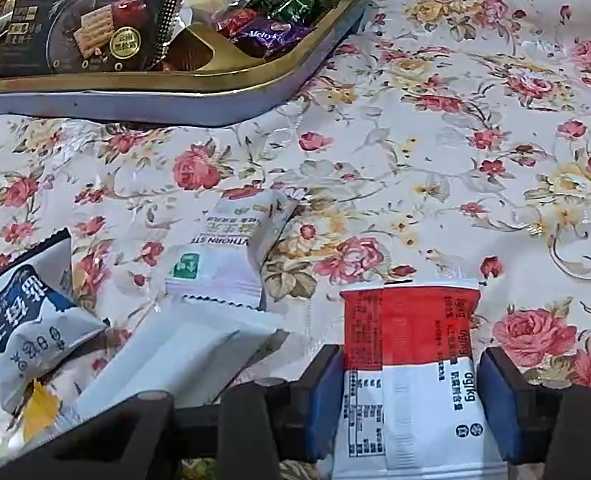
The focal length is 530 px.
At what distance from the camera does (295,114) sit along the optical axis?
0.270m

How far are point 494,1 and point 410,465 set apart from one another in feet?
1.095

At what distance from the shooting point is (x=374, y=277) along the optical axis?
0.650 feet

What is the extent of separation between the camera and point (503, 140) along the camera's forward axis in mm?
245

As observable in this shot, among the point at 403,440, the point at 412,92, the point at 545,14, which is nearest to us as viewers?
the point at 403,440

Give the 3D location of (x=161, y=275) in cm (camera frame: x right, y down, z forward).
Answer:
(-5.5, 1.4, 21.3)

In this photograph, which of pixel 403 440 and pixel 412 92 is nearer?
pixel 403 440

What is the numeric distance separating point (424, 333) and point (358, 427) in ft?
0.110

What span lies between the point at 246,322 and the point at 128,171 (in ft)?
0.429

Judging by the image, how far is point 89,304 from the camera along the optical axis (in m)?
0.206

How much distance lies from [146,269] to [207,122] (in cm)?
9.3

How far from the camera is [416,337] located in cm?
14.7

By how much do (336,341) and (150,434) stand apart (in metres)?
0.107

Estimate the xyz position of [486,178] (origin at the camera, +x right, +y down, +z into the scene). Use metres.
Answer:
(0.085, -0.028, 0.229)

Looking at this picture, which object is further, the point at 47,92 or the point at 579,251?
the point at 47,92

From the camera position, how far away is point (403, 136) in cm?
25.8

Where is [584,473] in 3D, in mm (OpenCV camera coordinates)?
(36, 32, 59)

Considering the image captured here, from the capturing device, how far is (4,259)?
0.234 metres

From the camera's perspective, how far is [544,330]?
0.169 meters

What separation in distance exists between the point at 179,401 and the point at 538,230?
0.150 meters

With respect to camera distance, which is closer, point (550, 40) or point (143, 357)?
point (143, 357)

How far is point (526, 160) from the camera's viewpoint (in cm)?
23.3

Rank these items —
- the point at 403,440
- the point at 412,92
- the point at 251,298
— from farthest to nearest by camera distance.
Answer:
the point at 412,92 → the point at 251,298 → the point at 403,440
